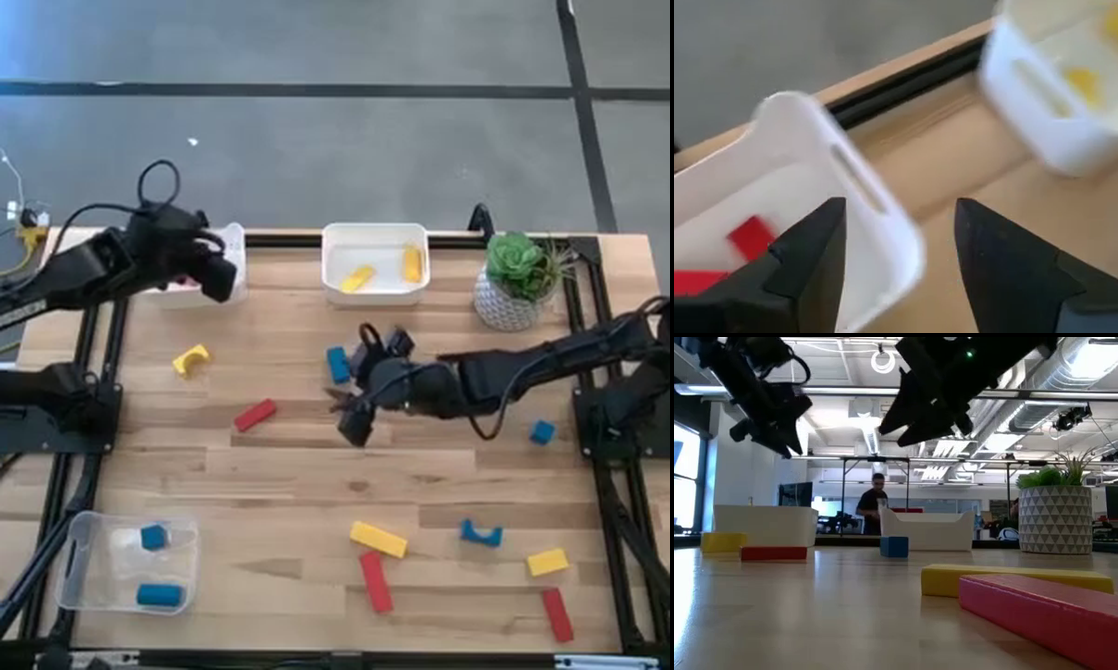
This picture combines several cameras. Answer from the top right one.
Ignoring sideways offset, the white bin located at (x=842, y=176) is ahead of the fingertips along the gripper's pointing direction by 16.0 cm.
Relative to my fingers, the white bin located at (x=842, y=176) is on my left.
